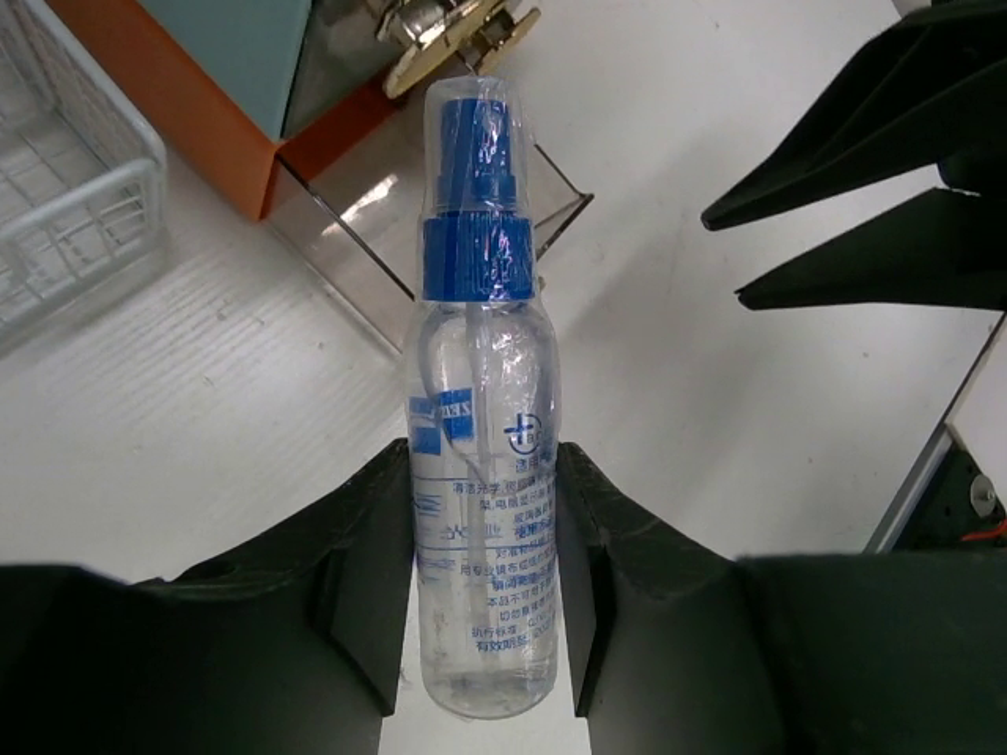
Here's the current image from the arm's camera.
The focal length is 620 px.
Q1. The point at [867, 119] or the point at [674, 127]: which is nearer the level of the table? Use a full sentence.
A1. The one that's lower is the point at [674, 127].

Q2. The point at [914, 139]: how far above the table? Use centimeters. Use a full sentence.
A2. Relative to the table, the height of the point at [914, 139] is 16.9 cm.

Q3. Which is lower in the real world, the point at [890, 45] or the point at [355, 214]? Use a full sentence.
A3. The one that's lower is the point at [355, 214].

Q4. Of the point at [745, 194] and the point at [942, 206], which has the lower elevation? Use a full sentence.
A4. Of the point at [745, 194] and the point at [942, 206], the point at [745, 194] is lower.

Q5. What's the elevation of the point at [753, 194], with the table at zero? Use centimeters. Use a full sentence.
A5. The point at [753, 194] is 12.4 cm above the table.

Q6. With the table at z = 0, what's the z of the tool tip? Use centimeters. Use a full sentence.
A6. The fingertips are 12.2 cm off the table.

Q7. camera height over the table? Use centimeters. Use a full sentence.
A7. The camera is 26.1 cm above the table.

